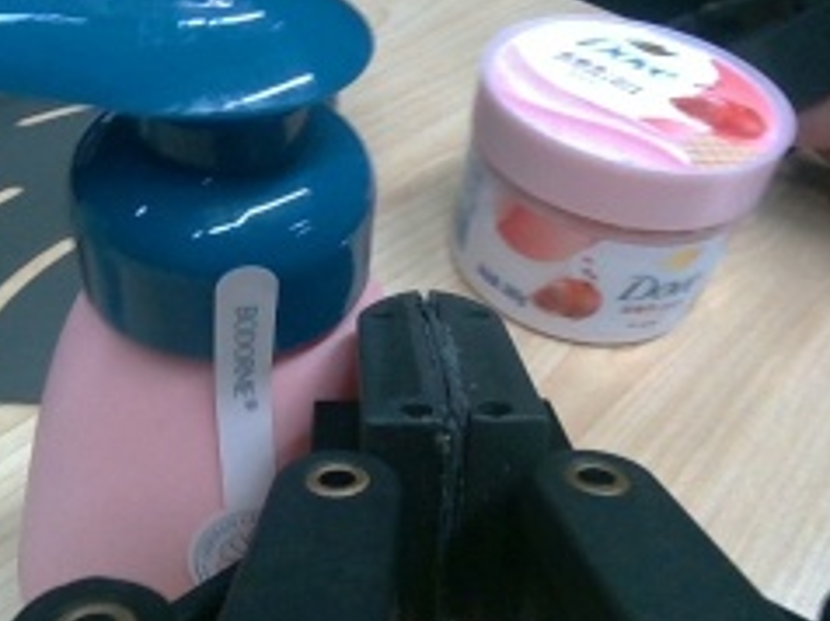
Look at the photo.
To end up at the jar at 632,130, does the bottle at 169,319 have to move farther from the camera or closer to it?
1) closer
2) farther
2) farther
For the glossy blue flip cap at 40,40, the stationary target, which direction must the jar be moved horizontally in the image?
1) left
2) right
1) left
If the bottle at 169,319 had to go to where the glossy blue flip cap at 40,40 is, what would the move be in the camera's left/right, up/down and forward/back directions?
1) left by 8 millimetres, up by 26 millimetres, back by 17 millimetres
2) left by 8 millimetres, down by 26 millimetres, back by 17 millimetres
1) left by 8 millimetres, up by 26 millimetres, back by 17 millimetres
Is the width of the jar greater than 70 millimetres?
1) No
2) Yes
2) Yes
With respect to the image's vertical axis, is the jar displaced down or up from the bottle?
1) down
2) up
2) up
